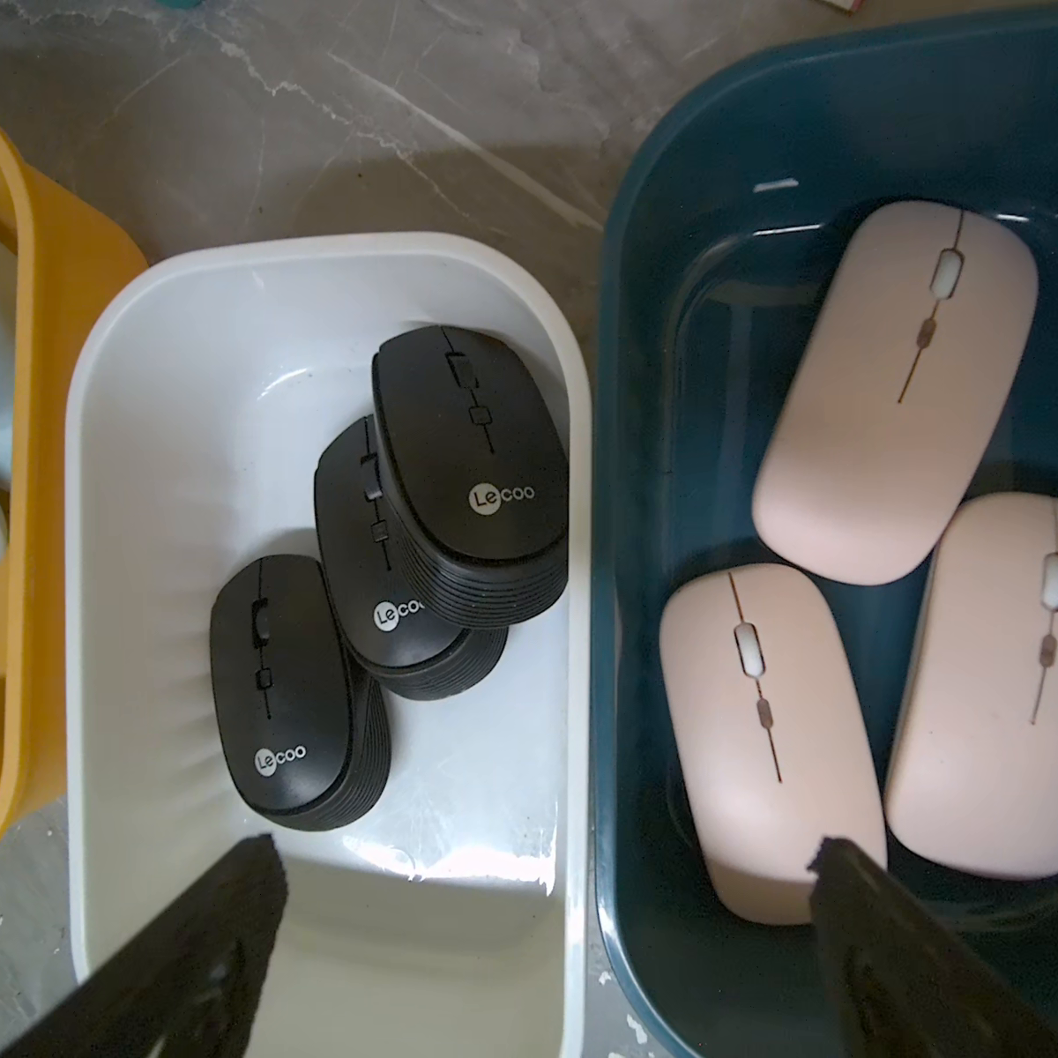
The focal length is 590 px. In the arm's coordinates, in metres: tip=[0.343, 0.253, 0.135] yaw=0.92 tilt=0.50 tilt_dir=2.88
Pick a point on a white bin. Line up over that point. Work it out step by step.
White bin: pixel (428, 957)
Where the gripper would land: (574, 738)
Gap right in the image ≈ -0.064 m
Gap up in the image ≈ -0.107 m
Image right, in the arm's axes = (cos(yaw), sin(yaw)) = (cos(0.92), sin(0.92)) = (0.606, 0.796)
Image up, in the arm's axes = (-sin(yaw), cos(yaw)) = (-0.796, 0.606)
Move = gap right * image right + gap up * image up = -0.064 * (0.606, 0.796) + (-0.107) * (-0.796, 0.606) = (0.046, -0.116) m
New position = tip + move = (0.343, 0.253) + (0.046, -0.116) = (0.389, 0.137) m
Distance to move = sqrt(0.046^2 + (-0.116)^2) = 0.125 m
Lined up before moving (within 0.02 m)? 0.125 >= 0.02, so no
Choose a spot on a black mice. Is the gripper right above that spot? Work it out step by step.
Black mice: pixel (299, 707)
Where the gripper would land: (574, 738)
Gap right in the image ≈ -0.102 m
Gap up in the image ≈ -0.008 m (as if seen from straight overhead; perspective puts the point's pixel above the landing spot)
Image right, in the arm's axes = (cos(yaw), sin(yaw)) = (cos(0.92), sin(0.92)) = (0.606, 0.796)
Image up, in the arm's axes = (-sin(yaw), cos(yaw)) = (-0.796, 0.606)
Move = gap right * image right + gap up * image up = -0.102 * (0.606, 0.796) + (-0.008) * (-0.796, 0.606) = (-0.055, -0.086) m
New position = tip + move = (0.343, 0.253) + (-0.055, -0.086) = (0.288, 0.167) m
Distance to move = sqrt((-0.055)^2 + (-0.086)^2) = 0.102 m
Lined up (within 0.02 m)? 0.102 >= 0.02, so no
